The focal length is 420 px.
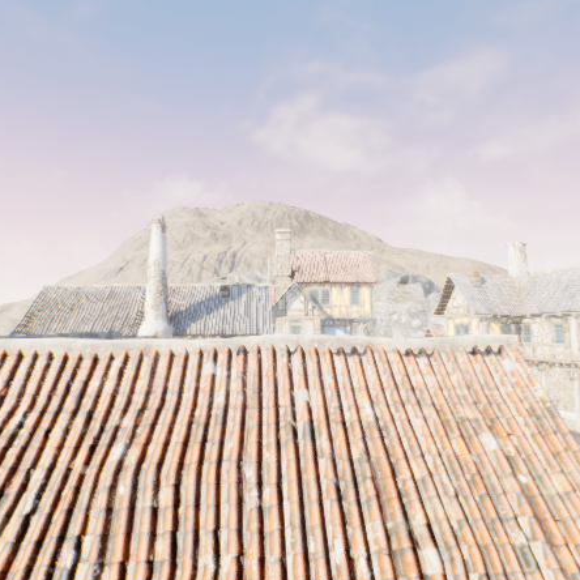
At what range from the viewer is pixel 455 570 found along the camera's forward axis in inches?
145

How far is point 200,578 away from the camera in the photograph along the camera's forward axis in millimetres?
3543

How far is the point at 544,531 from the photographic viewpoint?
3996 mm

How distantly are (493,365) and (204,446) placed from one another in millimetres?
3812

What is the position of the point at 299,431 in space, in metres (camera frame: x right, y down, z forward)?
(0.11, 1.58, 4.65)

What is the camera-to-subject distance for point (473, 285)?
29.7m

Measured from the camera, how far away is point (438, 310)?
31.9 metres

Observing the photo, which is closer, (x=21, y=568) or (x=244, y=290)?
(x=21, y=568)

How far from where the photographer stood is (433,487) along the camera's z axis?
4.20m

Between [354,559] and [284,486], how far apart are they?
885 millimetres

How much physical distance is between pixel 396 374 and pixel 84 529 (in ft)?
12.2

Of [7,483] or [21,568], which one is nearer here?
[21,568]

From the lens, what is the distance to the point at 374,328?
236 ft

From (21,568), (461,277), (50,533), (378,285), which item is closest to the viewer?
(21,568)

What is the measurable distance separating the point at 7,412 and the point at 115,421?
3.93 ft

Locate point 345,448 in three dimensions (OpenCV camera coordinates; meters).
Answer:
(0.59, 1.70, 4.48)

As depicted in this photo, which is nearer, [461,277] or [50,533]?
[50,533]

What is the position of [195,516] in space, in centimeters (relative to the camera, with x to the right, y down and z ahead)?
(-87, 209, 387)

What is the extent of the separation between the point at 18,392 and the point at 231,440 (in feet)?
8.30

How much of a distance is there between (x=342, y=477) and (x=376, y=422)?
0.76 m

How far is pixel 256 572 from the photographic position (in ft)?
11.7

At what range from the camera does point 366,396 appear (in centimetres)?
500

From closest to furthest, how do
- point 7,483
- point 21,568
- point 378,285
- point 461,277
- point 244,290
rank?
point 21,568, point 7,483, point 244,290, point 461,277, point 378,285
